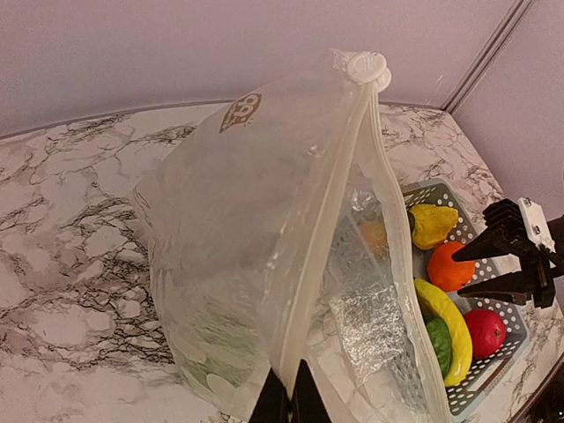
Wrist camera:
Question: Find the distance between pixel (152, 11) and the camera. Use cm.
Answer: Depth: 34.1 centimetres.

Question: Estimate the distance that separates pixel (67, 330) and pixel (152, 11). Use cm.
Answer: Just about 45.0 centimetres.

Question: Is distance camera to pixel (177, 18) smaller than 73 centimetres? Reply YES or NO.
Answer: YES

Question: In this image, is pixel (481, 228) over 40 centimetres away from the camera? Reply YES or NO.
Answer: YES

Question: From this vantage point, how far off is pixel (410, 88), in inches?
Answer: The depth is 26.0 inches.

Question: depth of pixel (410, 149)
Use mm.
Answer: Looks like 582 millimetres.

